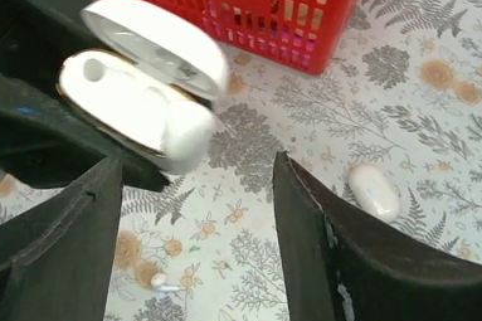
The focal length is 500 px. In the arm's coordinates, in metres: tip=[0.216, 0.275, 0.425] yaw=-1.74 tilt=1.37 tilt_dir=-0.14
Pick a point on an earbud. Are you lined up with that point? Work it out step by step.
Earbud: pixel (189, 123)
Where the gripper would land, going straight down: (253, 311)
Error right in the image ≈ -0.001 m
Error up in the image ≈ 0.012 m
Image right, in the arm's axes = (cos(yaw), sin(yaw)) = (cos(-1.74), sin(-1.74)) = (-0.168, -0.986)
Image up, in the arm's axes = (-sin(yaw), cos(yaw)) = (0.986, -0.168)
Move = error right · image right + error up · image up = -0.001 · (-0.168, -0.986) + 0.012 · (0.986, -0.168) = (0.012, -0.001) m
New position = tip + move = (0.216, 0.275) + (0.012, -0.001) = (0.228, 0.274) m
Distance to move = √(0.012² + (-0.001)²) = 0.012 m
Lined up (within 0.02 m)? 0.012 < 0.02, so yes
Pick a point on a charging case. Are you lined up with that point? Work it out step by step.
Charging case: pixel (141, 91)
Where the gripper would land, going straight down: (253, 311)
Error right in the image ≈ -0.018 m
Error up in the image ≈ 0.025 m
Image right, in the arm's axes = (cos(yaw), sin(yaw)) = (cos(-1.74), sin(-1.74)) = (-0.168, -0.986)
Image up, in the arm's axes = (-sin(yaw), cos(yaw)) = (0.986, -0.168)
Move = error right · image right + error up · image up = -0.018 · (-0.168, -0.986) + 0.025 · (0.986, -0.168) = (0.028, 0.014) m
New position = tip + move = (0.216, 0.275) + (0.028, 0.014) = (0.244, 0.289) m
Distance to move = √(0.028² + 0.014²) = 0.031 m
Lined up (within 0.02 m)? 0.031 ≥ 0.02, so no
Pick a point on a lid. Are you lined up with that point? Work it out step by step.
Lid: pixel (169, 48)
Where the gripper would land, going straight down: (253, 311)
Error right in the image ≈ -0.006 m
Error up in the image ≈ 0.031 m
Image right, in the arm's axes = (cos(yaw), sin(yaw)) = (cos(-1.74), sin(-1.74)) = (-0.168, -0.986)
Image up, in the arm's axes = (-sin(yaw), cos(yaw)) = (0.986, -0.168)
Move = error right · image right + error up · image up = -0.006 · (-0.168, -0.986) + 0.031 · (0.986, -0.168) = (0.032, 0.001) m
New position = tip + move = (0.216, 0.275) + (0.032, 0.001) = (0.248, 0.276) m
Distance to move = √(0.032² + 0.001²) = 0.032 m
Lined up (within 0.02 m)? 0.032 ≥ 0.02, so no
